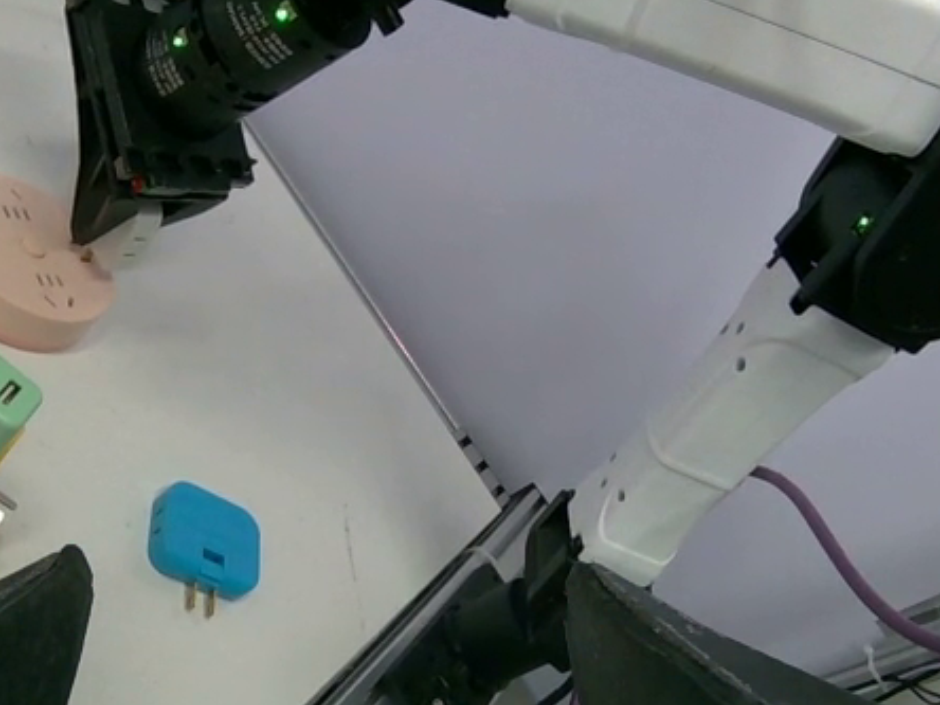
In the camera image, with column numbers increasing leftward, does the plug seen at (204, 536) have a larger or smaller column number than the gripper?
Larger.

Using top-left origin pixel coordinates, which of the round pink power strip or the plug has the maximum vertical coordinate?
The plug.

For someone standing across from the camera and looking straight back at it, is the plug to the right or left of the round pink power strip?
Left.

